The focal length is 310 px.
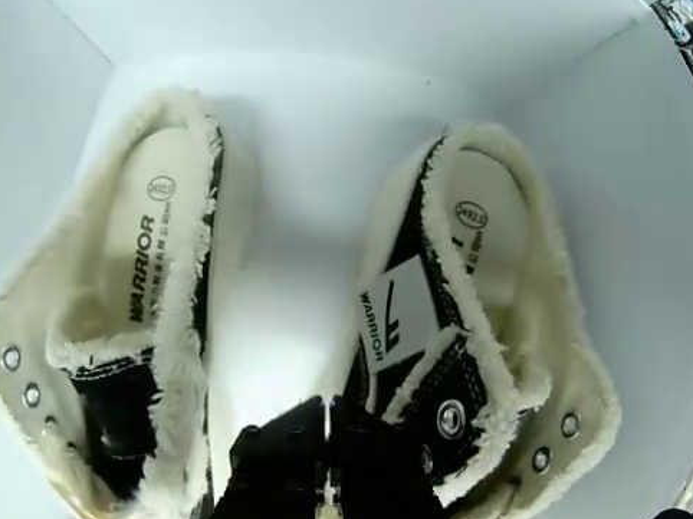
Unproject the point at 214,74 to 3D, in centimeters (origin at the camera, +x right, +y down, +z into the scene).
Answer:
(-7.5, -11.4, 14.5)

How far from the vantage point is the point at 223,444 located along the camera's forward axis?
0.13 m

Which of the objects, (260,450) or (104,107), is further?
(104,107)

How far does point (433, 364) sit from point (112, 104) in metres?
0.23

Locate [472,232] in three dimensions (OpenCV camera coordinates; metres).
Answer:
(0.058, -0.014, 0.133)

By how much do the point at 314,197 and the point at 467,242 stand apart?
7.7 cm

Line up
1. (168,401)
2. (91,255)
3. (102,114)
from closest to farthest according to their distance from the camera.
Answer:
(168,401), (91,255), (102,114)

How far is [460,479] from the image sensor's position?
6.2 cm

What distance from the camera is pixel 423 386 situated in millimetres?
87

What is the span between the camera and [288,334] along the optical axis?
145 mm

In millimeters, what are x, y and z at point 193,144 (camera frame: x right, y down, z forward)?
(-62, -50, 109)

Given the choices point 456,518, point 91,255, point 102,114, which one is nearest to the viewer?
point 456,518

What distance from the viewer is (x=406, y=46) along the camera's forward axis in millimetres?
144

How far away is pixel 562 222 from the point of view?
0.13 m

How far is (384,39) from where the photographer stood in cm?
14.1

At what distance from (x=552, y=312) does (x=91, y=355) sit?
0.538ft

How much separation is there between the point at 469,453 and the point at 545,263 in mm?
90

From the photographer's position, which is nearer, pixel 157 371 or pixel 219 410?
pixel 157 371

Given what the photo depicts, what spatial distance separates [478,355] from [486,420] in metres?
0.02

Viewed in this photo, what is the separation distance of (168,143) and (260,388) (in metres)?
0.13

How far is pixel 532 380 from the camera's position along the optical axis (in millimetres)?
83

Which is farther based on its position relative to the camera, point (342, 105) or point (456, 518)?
point (342, 105)

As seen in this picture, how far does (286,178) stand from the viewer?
0.488ft
